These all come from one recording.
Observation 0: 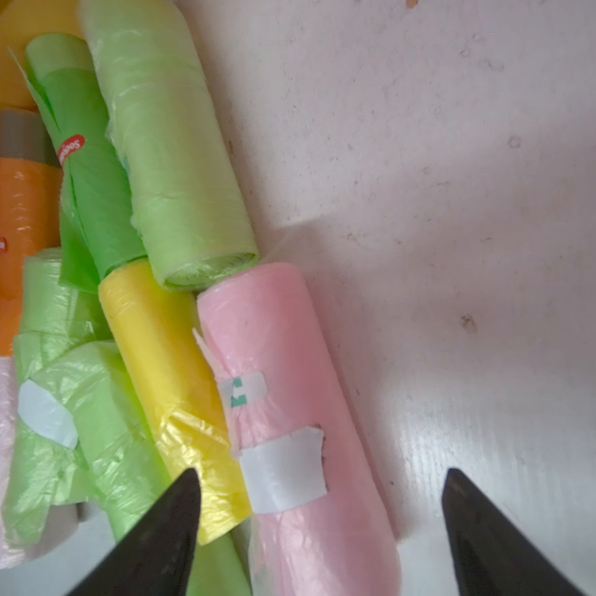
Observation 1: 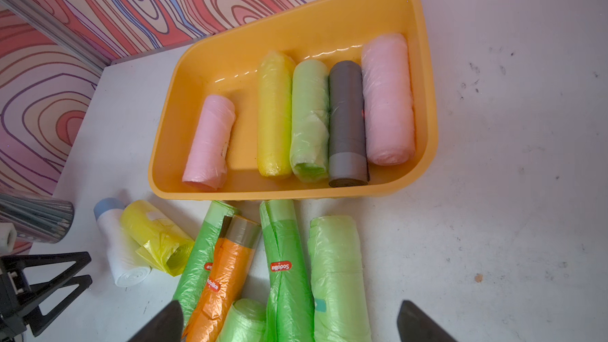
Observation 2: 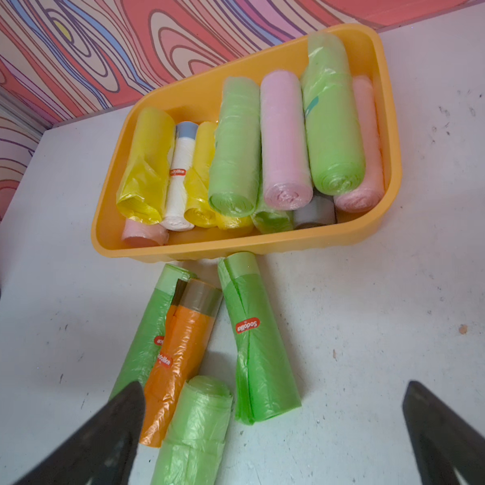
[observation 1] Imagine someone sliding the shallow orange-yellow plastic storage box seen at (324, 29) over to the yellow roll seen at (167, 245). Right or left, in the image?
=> left
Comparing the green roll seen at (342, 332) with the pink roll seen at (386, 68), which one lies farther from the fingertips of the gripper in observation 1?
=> pink roll
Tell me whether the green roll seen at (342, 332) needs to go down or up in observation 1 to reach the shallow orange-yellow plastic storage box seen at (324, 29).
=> up
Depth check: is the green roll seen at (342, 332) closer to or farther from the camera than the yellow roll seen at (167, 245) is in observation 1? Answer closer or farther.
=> closer
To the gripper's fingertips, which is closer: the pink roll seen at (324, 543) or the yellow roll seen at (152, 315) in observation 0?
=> pink roll
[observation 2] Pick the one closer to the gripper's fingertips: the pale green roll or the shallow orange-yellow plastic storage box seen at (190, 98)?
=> pale green roll
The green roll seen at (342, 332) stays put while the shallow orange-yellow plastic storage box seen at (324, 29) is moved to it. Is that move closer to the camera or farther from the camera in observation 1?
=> closer
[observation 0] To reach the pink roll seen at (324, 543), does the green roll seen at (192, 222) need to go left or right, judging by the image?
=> right
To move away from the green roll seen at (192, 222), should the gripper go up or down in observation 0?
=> down
